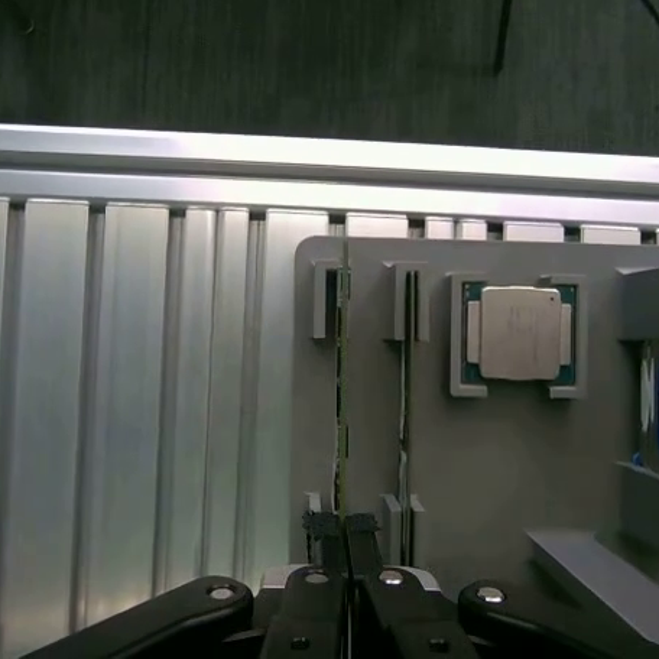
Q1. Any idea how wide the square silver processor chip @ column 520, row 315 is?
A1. 3.8 centimeters.

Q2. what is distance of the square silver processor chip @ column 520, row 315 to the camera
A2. 26.4 centimeters.

